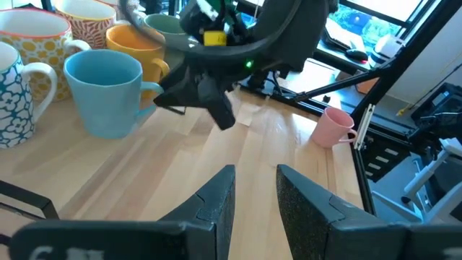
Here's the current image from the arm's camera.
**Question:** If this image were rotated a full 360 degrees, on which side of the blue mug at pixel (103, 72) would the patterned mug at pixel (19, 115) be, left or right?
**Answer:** Left.

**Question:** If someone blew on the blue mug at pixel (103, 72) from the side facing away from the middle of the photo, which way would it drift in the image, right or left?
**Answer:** Right.

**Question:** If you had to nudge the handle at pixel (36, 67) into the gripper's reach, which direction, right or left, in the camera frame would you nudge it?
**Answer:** Right.

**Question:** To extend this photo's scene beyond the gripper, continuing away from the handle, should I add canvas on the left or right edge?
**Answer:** Right.

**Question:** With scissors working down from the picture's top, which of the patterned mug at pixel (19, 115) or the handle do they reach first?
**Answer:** The handle.

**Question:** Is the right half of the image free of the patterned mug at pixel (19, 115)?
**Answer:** Yes.

